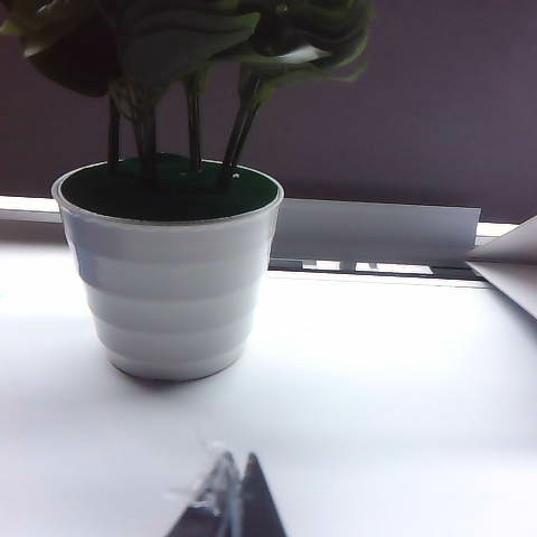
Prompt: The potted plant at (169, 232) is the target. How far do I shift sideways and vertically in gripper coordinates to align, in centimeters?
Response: Move 6.3 cm left and 4.8 cm down.

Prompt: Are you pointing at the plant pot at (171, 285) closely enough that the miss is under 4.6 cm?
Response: no

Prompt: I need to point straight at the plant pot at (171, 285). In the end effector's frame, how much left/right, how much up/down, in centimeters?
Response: You'd move 6.7 cm left and 8.8 cm down.

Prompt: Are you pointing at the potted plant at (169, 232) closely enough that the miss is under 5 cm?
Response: no

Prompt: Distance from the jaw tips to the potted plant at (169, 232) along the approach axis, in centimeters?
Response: 21.1 cm in the pointing direction.

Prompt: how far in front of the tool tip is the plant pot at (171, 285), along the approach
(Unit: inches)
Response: Around 8.4 in to go.

